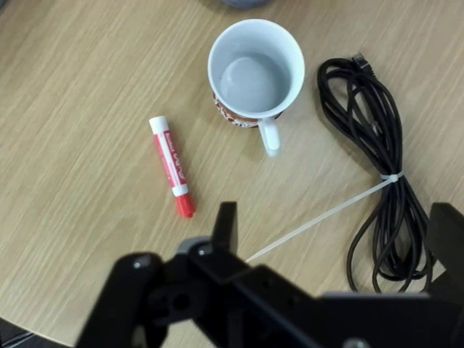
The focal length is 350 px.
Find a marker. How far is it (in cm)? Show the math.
Location: (172, 166)
Edge pixels: (156, 117), (189, 217)
Size in the image = √((189 - 156)² + (217 - 117)²) = 105 px
True size ≈ 12.1 cm
Depth = focal length × true size / size in the image = 350 × 12.1 / 105 = 40.3 cm
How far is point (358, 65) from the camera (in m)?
0.421
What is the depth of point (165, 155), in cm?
40.3
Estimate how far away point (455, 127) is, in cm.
45.4
